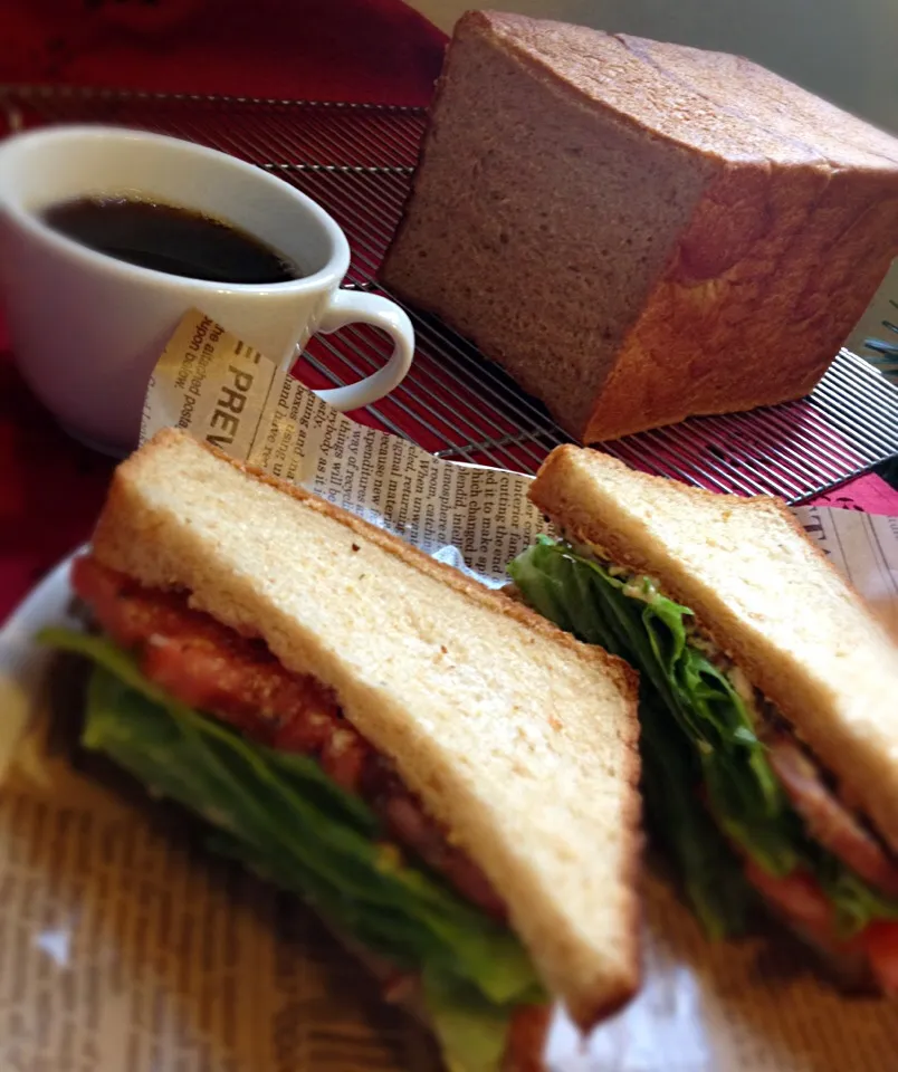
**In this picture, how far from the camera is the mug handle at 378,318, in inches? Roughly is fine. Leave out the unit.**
19

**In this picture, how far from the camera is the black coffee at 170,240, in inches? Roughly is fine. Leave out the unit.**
17

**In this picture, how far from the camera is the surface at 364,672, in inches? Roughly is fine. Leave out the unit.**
15

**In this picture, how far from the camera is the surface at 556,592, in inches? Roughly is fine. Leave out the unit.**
18

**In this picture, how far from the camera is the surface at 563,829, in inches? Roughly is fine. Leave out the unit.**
14

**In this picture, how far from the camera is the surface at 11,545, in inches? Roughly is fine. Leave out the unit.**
15

